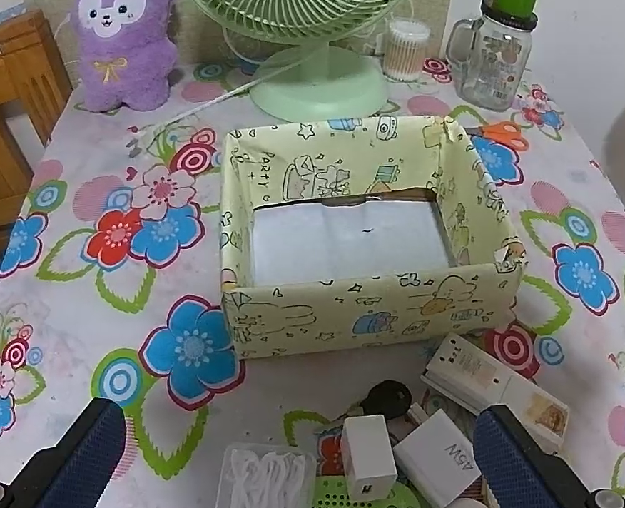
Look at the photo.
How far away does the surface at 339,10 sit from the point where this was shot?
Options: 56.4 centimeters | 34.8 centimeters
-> 34.8 centimeters
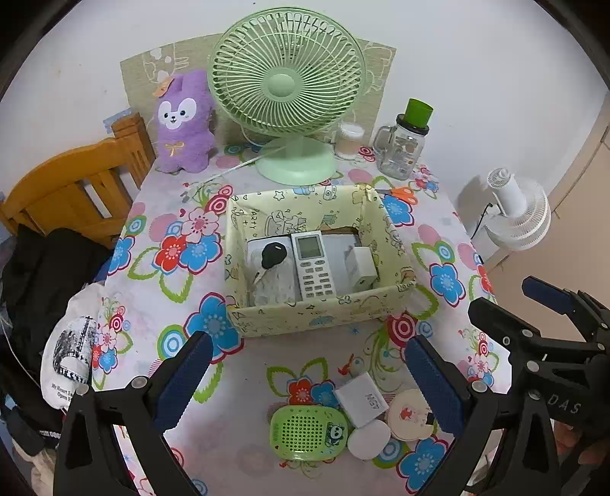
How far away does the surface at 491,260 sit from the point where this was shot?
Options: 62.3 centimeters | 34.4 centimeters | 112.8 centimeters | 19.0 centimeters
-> 112.8 centimeters
